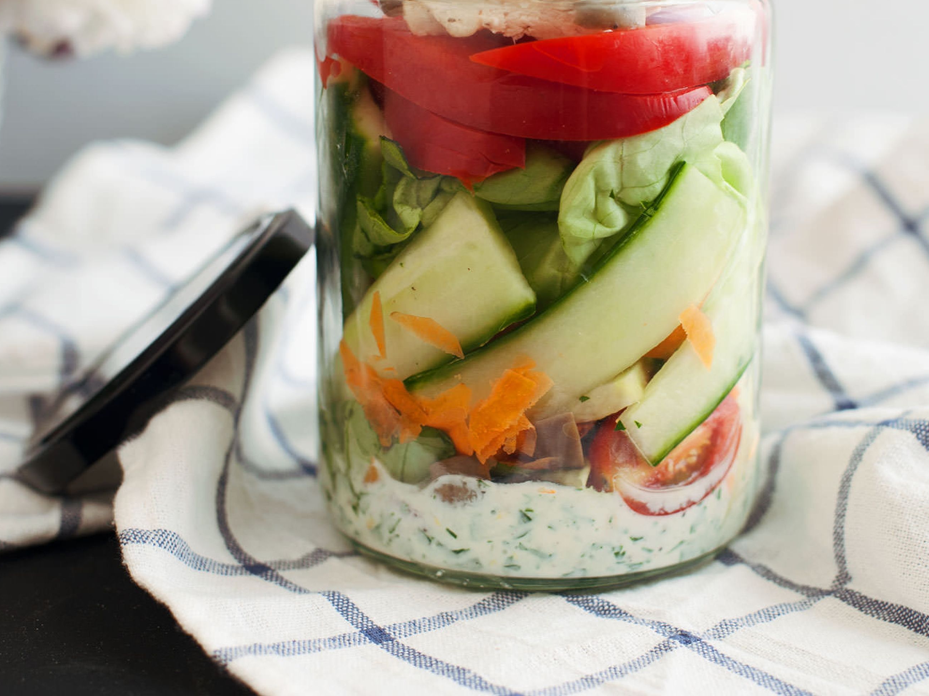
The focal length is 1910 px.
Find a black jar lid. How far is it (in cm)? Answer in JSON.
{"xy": [163, 353], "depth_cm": 43.3}
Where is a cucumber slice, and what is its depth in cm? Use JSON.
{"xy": [615, 298], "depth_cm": 38.7}
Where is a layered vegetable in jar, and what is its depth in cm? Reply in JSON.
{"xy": [542, 216], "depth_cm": 38.9}
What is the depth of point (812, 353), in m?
0.504
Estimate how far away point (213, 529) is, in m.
0.434
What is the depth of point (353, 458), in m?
0.425
